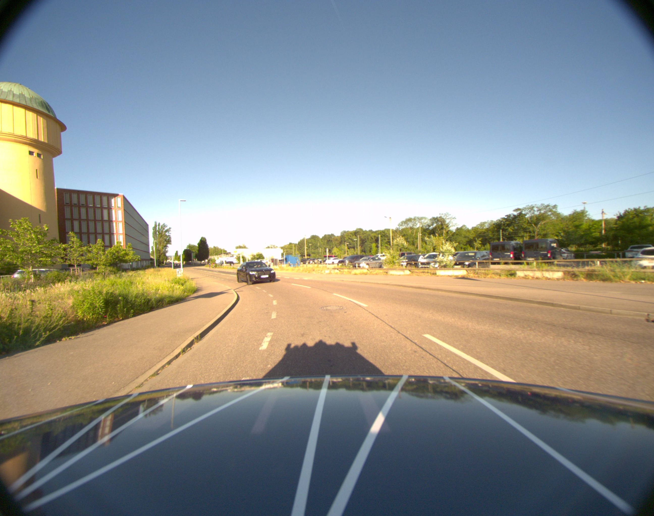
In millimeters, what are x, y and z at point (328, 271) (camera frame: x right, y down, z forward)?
(34, 1148, 24514)

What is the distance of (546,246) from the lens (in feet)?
67.6

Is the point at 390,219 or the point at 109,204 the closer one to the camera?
the point at 390,219

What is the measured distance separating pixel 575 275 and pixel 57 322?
17.1 m

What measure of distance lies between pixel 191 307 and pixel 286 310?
3.63 m

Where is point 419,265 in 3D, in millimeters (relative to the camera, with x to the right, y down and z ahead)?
(7818, 407, 19704)

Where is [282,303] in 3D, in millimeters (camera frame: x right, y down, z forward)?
(-1791, 1676, 8914)

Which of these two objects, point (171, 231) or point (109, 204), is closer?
point (171, 231)

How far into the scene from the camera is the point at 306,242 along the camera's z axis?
65521 millimetres

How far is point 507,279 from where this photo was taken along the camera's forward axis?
39.8ft

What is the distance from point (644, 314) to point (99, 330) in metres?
12.9

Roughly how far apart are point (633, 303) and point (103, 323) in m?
14.3

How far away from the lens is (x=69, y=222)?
5715 centimetres

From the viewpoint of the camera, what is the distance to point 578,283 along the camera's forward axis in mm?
9687

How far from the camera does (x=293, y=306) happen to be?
8257mm

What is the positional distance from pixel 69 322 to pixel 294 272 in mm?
23696

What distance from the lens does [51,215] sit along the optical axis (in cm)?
4700

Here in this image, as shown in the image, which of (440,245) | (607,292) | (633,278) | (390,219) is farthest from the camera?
(390,219)

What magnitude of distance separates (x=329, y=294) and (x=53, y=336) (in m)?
8.33

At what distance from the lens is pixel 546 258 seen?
67.5 ft

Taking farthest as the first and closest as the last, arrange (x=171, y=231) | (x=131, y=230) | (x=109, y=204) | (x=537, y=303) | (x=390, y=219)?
1. (x=131, y=230)
2. (x=109, y=204)
3. (x=171, y=231)
4. (x=390, y=219)
5. (x=537, y=303)

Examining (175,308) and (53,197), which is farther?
(53,197)

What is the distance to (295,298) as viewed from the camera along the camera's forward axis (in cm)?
988
